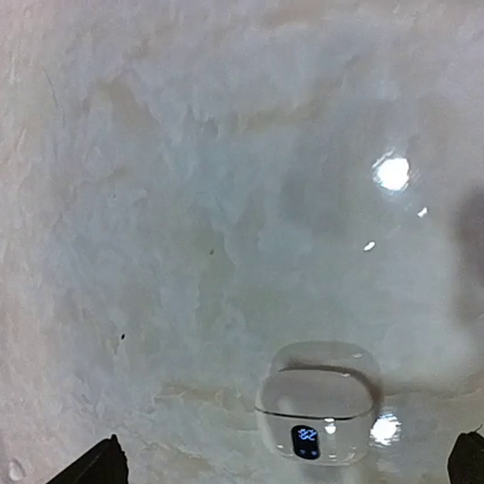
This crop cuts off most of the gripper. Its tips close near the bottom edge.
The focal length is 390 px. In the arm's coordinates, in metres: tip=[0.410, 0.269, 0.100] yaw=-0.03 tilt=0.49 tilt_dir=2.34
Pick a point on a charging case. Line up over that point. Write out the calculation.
Charging case: at (314, 413)
Spot straight below the gripper: (353, 363)
Offset right in the image ≈ -0.013 m
Offset up in the image ≈ -0.015 m
Image right, in the arm's axes = (cos(yaw), sin(yaw)) = (cos(-0.03), sin(-0.03)) = (1.000, -0.030)
Image up, in the arm's axes = (-sin(yaw), cos(yaw)) = (0.030, 1.000)
Move = offset right * image right + offset up * image up = -0.013 * (1.000, -0.030) + (-0.015) * (0.030, 1.000) = (-0.013, -0.015) m
New position = tip + move = (0.410, 0.269) + (-0.013, -0.015) = (0.397, 0.254) m
Distance to move = sqrt((-0.013)^2 + (-0.015)^2) = 0.01985 m
Lined up before the move (within 0.02 m)? 0.01985 < 0.02, so yes
